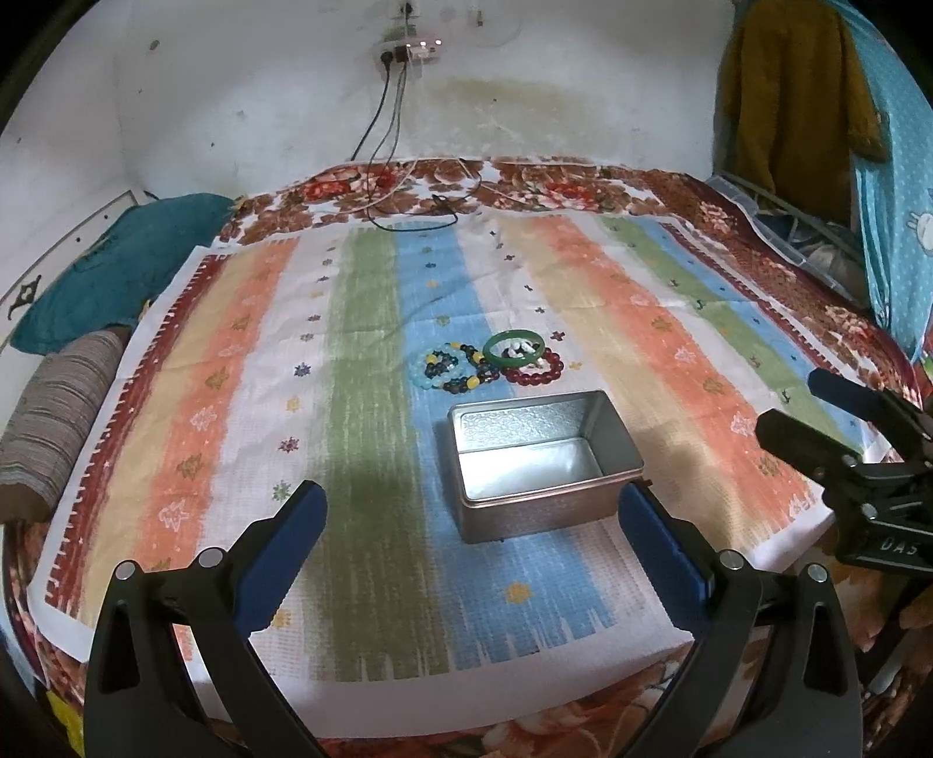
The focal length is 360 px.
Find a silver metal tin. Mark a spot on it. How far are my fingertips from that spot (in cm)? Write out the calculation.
Where the fingertips would meet: pixel (472, 478), depth ≈ 13.1 cm
Silver metal tin: pixel (536, 464), depth ≈ 32.5 cm
Forward = object depth − fingertip depth = 32.5 − 13.1 = 19.4 cm
Right of the fingertips ≈ 5.9 cm
Down from the fingertips ≈ 3.9 cm
Total distance = √(forward² + right² + down²) = √(19.4² + 5.9² + 3.9²) = 20.6 cm
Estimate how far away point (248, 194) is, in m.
0.829
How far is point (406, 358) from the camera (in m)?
0.427
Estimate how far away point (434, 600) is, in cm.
22.8
